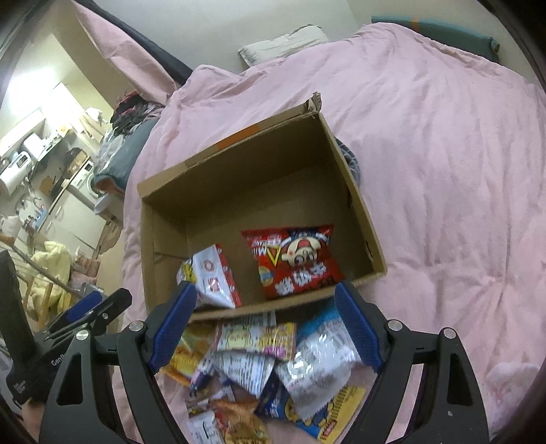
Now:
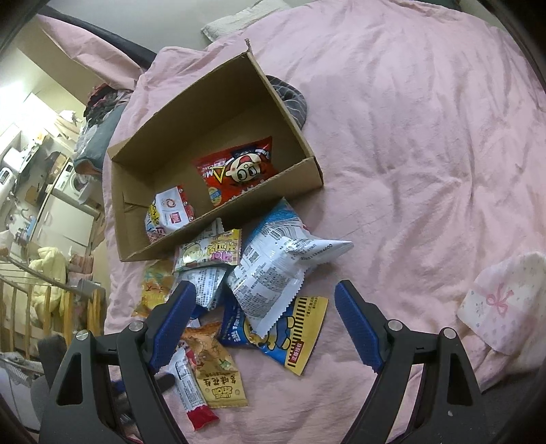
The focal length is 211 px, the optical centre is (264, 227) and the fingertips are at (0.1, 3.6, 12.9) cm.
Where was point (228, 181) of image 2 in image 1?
[283, 265]
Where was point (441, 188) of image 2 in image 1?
[479, 291]
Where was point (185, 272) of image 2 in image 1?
[228, 352]
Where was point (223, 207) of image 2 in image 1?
[280, 303]
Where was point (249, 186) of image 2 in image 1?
[303, 273]
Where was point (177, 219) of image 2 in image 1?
[216, 286]
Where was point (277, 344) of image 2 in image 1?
[314, 422]
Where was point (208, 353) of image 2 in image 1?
[244, 424]
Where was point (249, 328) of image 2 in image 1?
[290, 408]
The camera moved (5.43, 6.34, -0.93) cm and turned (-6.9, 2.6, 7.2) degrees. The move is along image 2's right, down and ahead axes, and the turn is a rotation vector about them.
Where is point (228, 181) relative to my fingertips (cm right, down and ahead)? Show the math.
In image 1: (283, 265)
Lens distortion: small
With the camera's turn undone = (283, 265) rotated by (6.9, -2.6, -7.2) degrees = (276, 237)
Shift in y = 237 − 181 = 56 px
Pixels from centre = 237 − 227 = 10 px
Depth = (focal length × move down − pixels from centre × move ahead) ÷ shift = (211 × 6.34 − 10 × (-0.93)) ÷ 56 = (1337.74 − (-9.3)) ÷ 56 = 1347.04 ÷ 56 = 24.1 cm
Right of the camera ≈ -4.3 cm
Down from the camera ≈ -5.4 cm
Offset = (right, down, depth) − fingertips = (-4.3, -5.4, 24.1) − (0.1, 3.6, 12.9) = (-4.4, -9.0, 11.2) cm
Between the fingers? no
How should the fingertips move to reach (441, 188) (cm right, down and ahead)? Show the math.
In image 1: (479, 291)
Lens distortion: too large to triangulate
Estimated depth ≈ 15.6 cm
Right of the camera ≈ 18.1 cm
Down from the camera ≈ -4.0 cm
Offset = (right, down, depth) − fingertips = (18.1, -4.0, 15.6) − (0.1, 3.6, 12.9) = (18.0, -7.6, 2.7) cm
Between the fingers? no
